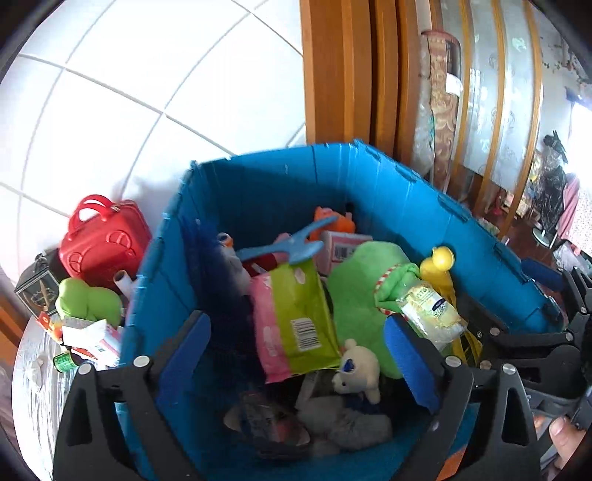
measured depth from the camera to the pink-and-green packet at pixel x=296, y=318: 10.6 inches
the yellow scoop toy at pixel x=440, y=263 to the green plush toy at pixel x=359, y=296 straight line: 4.6 inches
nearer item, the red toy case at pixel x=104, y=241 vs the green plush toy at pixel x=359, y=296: The green plush toy
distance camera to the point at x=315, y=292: 11.6 inches
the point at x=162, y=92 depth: 17.6 inches
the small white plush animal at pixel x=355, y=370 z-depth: 8.1 inches
